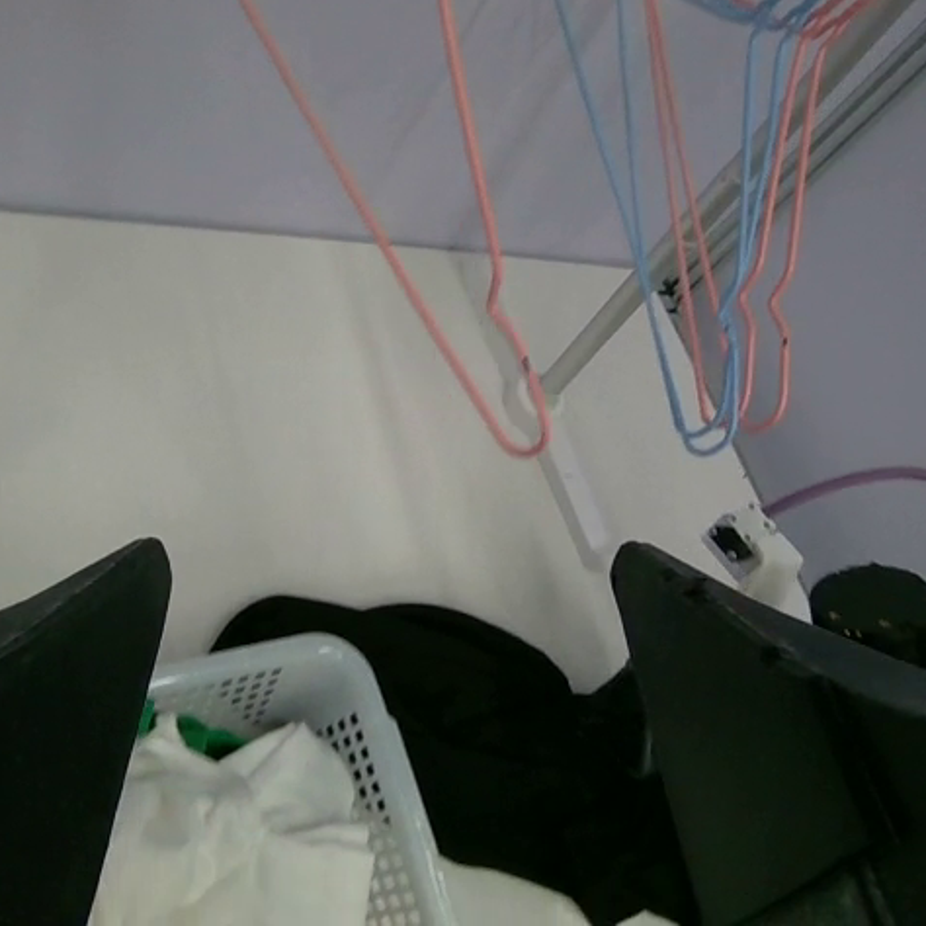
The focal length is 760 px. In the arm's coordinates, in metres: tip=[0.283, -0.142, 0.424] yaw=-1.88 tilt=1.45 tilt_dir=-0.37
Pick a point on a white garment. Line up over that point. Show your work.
White garment: pixel (245, 839)
Going straight down, the gripper lands at: (169, 790)
Offset right in the picture ~ 0.041 m
Offset up in the picture ~ -0.019 m
Picture right, in the arm's axes = (cos(yaw), sin(yaw)) = (cos(-1.88), sin(-1.88)) = (-0.304, -0.953)
Picture up, in the arm's axes = (-sin(yaw), cos(yaw)) = (0.953, -0.304)
Move = offset right * picture right + offset up * picture up = 0.041 * (-0.304, -0.953) + (-0.019) * (0.953, -0.304) = (-0.031, -0.033) m
New position = tip + move = (0.283, -0.142) + (-0.031, -0.033) = (0.252, -0.175) m
Distance to move = sqrt((-0.031)**2 + (-0.033)**2) = 0.045 m
Lined up before the move (within 0.02 m)? 0.045 >= 0.02, so no
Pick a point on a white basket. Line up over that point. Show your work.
White basket: pixel (315, 680)
Going straight down, the gripper lands at: (169, 790)
Offset right in the picture ~ 0.085 m
Offset up in the picture ~ 0.078 m
Picture right, in the arm's axes = (cos(yaw), sin(yaw)) = (cos(-1.88), sin(-1.88)) = (-0.304, -0.953)
Picture up, in the arm's axes = (-sin(yaw), cos(yaw)) = (0.953, -0.304)
Move = offset right * picture right + offset up * picture up = 0.085 * (-0.304, -0.953) + 0.078 * (0.953, -0.304) = (0.048, -0.105) m
New position = tip + move = (0.283, -0.142) + (0.048, -0.105) = (0.331, -0.247) m
Distance to move = sqrt(0.048**2 + (-0.105)**2) = 0.115 m
Lined up before the move (within 0.02 m)? 0.115 >= 0.02, so no
